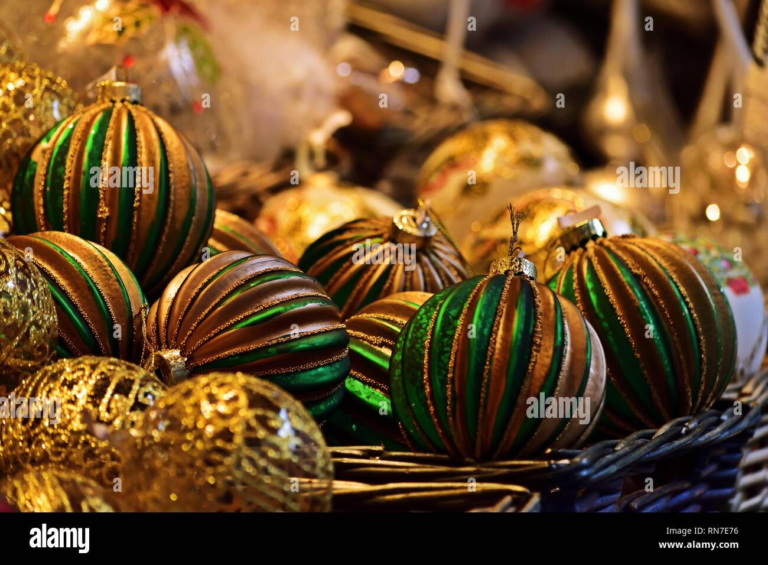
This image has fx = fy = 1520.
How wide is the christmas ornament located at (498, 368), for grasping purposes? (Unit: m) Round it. About 0.08 m across.
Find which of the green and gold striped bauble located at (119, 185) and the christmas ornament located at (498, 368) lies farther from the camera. Farther: the green and gold striped bauble
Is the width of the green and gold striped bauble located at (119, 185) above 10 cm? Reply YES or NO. NO.
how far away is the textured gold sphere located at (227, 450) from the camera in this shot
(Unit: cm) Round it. I'd estimate 49 cm.
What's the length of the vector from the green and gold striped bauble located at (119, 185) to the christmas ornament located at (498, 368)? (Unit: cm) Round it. Just about 19 cm.
